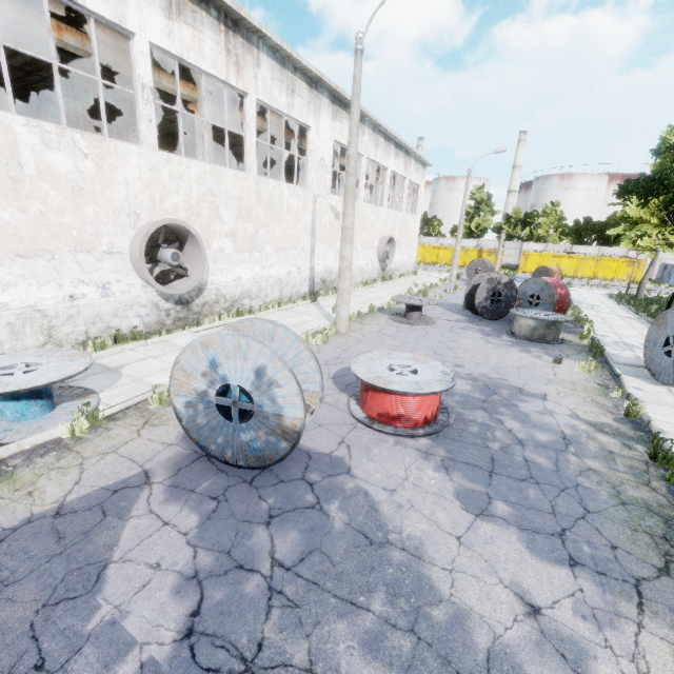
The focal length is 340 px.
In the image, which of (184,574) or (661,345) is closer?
(184,574)

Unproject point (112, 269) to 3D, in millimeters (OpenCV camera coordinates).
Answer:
(-6161, -1861, 9234)

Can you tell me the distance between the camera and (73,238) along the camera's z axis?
8320 millimetres

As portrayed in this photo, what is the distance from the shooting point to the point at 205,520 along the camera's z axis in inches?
161

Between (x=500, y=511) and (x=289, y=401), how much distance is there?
3.18m

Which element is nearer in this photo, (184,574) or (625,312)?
(184,574)

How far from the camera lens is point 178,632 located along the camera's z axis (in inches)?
116

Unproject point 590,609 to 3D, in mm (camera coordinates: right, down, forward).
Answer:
(2510, 2698, 3340)

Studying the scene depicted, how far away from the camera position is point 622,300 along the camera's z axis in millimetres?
24078

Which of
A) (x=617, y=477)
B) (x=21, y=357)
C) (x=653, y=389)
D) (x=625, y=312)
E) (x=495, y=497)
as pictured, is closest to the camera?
(x=495, y=497)

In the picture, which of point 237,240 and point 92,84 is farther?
point 92,84

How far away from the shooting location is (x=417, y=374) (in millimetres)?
6586

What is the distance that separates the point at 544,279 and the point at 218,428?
15.0 meters

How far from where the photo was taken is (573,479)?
5191 mm

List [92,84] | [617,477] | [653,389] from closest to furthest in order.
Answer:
[617,477] < [653,389] < [92,84]

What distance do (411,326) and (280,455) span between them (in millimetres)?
9787

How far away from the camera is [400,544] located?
12.8 ft

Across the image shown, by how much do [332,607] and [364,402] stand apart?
3.68 m

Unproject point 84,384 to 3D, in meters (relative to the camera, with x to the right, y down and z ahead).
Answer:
(-5.42, 1.03, 7.25)

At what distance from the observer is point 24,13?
8.88 m

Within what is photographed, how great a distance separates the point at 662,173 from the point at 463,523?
19547 mm

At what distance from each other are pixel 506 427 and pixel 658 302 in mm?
24944

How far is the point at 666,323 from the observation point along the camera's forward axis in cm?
927
